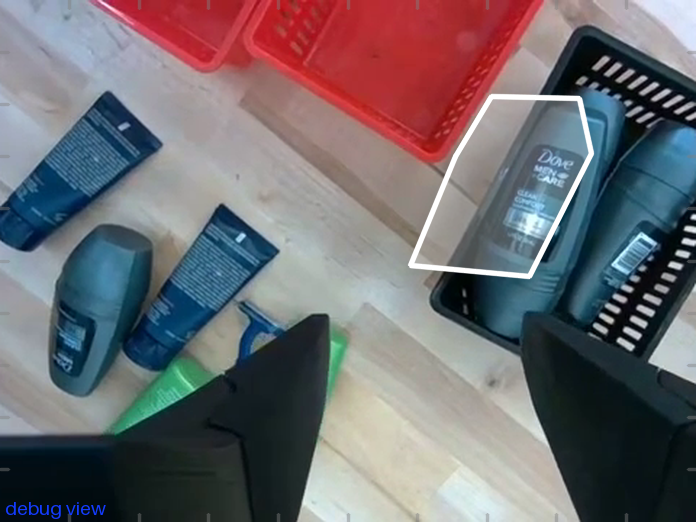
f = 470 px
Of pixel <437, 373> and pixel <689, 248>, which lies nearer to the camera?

pixel <689, 248>

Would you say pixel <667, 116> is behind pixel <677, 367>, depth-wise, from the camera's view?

no

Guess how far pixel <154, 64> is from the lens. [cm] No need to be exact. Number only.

29

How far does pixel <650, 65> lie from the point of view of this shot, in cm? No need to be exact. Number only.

21

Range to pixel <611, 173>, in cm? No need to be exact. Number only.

24

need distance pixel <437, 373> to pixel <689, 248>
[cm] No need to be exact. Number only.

16

